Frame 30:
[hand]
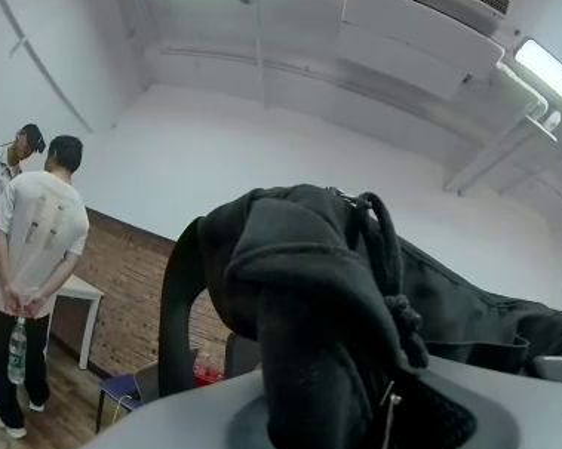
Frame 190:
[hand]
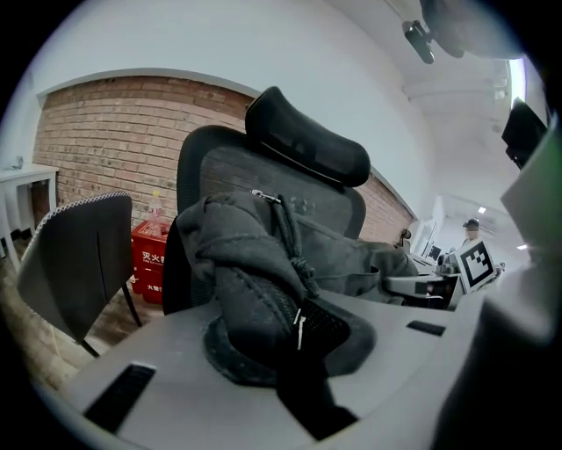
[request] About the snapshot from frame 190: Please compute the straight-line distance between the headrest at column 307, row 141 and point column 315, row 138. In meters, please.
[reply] That's roughly 0.02 meters.
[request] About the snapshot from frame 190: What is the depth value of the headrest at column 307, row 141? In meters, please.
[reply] Approximately 0.26 meters.
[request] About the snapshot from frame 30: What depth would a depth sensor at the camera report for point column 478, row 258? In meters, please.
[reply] Depth: 1.56 meters.
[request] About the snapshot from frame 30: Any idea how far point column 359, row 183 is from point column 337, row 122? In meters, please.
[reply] About 0.71 meters apart.
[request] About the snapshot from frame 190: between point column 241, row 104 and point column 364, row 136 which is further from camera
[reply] Point column 364, row 136 is more distant.
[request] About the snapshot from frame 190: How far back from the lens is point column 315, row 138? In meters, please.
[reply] 0.26 meters.
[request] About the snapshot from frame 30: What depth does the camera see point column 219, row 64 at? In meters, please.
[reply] About 2.08 meters from the camera.
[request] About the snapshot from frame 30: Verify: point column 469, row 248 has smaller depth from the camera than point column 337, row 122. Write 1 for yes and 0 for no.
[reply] 1
